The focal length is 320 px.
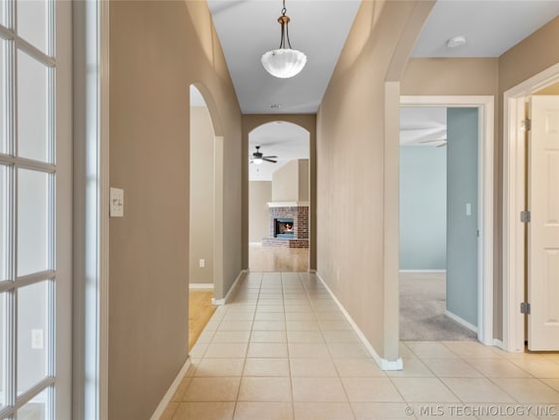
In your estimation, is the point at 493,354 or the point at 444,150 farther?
the point at 444,150

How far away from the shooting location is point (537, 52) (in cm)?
249

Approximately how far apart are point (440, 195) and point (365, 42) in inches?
179

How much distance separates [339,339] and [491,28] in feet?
9.31

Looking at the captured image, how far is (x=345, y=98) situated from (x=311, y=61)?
708 mm

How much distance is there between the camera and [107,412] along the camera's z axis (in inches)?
46.6

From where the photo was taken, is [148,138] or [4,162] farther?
[148,138]

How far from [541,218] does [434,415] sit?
1.92 meters

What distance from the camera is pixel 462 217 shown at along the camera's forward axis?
11.1ft

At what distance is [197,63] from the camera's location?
2.55m

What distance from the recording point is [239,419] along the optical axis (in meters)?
1.77

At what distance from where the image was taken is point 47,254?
103 cm

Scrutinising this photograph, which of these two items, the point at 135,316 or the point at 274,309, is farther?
the point at 274,309

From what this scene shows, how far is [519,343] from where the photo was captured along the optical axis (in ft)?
8.87

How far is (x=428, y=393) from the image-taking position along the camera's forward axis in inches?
79.9

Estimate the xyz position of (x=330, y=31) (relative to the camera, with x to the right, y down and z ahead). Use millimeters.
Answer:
(514, -1792, 3216)

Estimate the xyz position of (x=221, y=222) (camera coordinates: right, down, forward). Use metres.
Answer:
(-0.74, 0.16, 4.06)

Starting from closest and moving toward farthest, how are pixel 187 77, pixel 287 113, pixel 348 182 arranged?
1. pixel 187 77
2. pixel 348 182
3. pixel 287 113

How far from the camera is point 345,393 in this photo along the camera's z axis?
6.62 ft

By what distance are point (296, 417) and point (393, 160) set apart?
5.73ft

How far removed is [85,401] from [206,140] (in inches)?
173

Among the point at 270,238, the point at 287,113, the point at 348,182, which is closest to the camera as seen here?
the point at 348,182

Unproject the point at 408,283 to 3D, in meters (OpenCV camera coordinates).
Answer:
(2.11, 1.21, 5.23)
